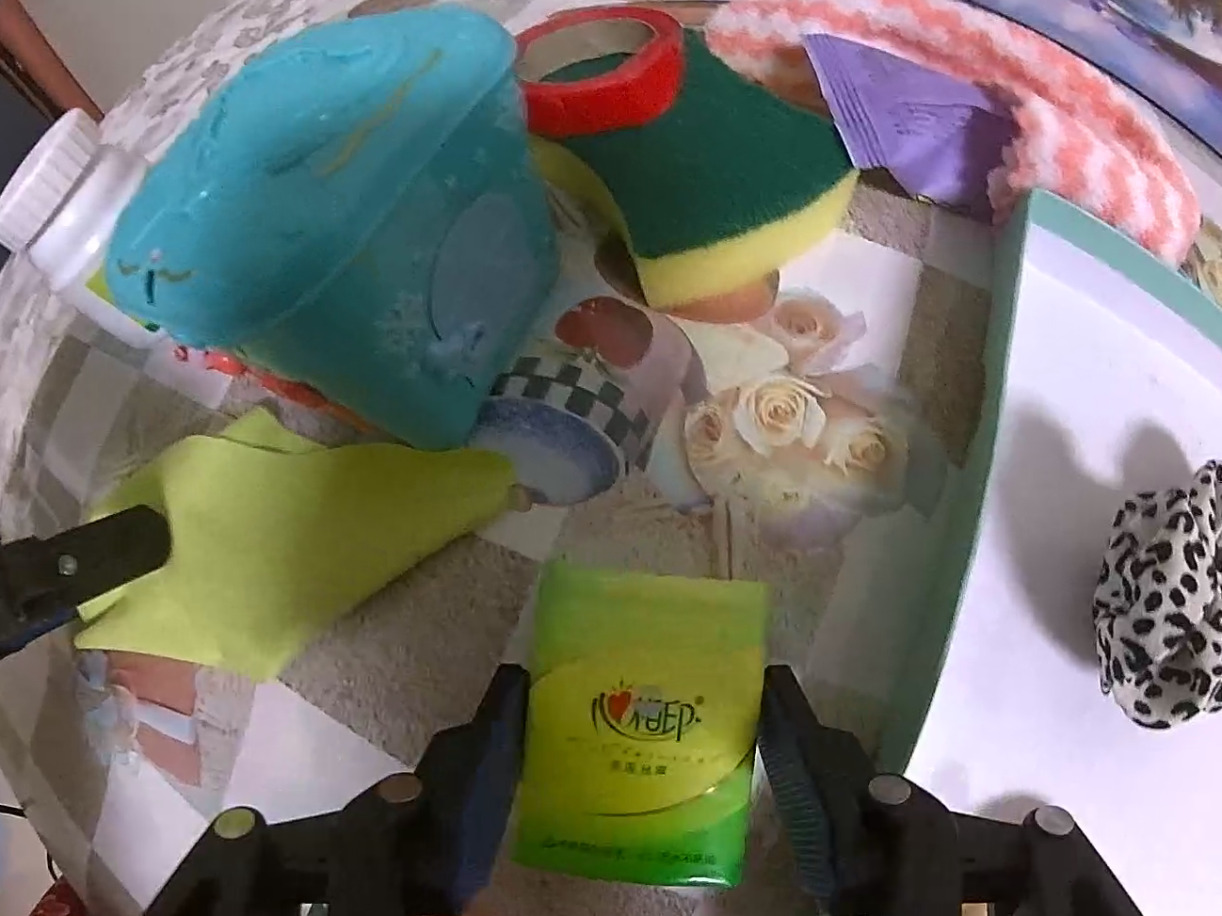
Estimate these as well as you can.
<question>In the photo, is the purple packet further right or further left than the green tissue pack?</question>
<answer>right</answer>
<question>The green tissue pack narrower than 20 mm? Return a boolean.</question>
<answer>false</answer>
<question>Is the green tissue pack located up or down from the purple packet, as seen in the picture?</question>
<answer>down</answer>
